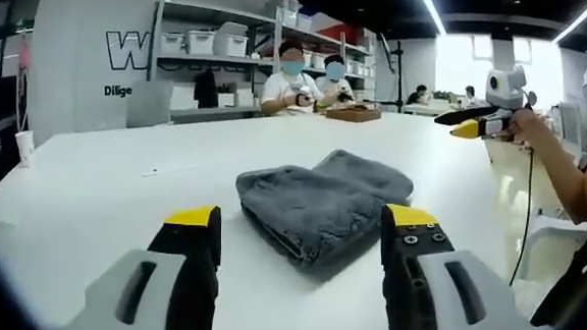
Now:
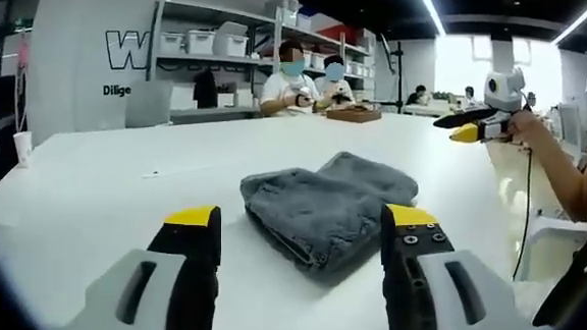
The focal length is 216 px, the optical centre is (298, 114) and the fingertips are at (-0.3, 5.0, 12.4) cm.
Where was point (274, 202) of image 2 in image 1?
[267, 197]
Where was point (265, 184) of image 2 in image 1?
[260, 181]
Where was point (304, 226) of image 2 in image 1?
[295, 221]
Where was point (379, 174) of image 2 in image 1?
[373, 171]
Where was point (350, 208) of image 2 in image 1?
[341, 204]
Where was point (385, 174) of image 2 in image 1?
[379, 172]
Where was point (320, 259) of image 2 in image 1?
[310, 253]
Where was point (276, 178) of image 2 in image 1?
[272, 175]
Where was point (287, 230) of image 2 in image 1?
[279, 224]
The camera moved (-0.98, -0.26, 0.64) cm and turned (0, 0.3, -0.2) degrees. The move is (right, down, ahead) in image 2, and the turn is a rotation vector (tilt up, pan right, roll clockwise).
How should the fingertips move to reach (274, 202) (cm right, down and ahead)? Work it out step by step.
Same point in image 1: (267, 197)
Lens distortion: small
Without the rotation = (267, 197) rotated by (0, -0.3, 0.2) degrees = (266, 197)
Disparity in x = 266 - 274 = -8 px, too small to triangulate
Depth ≈ 24.2 cm
Right of the camera ≈ -3.0 cm
Down from the camera ≈ 10.6 cm
Offset = (right, down, depth) - fingertips = (-3.0, 10.6, 24.2) - (-0.3, 5.0, 12.4) = (-2.7, 5.6, 11.8) cm
If I closed now, would that point be between the fingertips? no
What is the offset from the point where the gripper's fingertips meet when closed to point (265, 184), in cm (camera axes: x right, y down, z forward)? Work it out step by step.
Same point in image 1: (260, 181)
Lens distortion: small
Without the rotation = (260, 181) rotated by (0, -0.3, 0.2) degrees = (259, 181)
Disparity in x = 259 - 265 = -6 px, too small to triangulate
Depth ≈ 27.0 cm
Right of the camera ≈ -4.4 cm
Down from the camera ≈ 9.3 cm
Offset = (right, down, depth) - fingertips = (-4.4, 9.3, 27.0) - (-0.3, 5.0, 12.4) = (-4.1, 4.3, 14.6) cm
If I closed now, would that point be between the fingertips? no
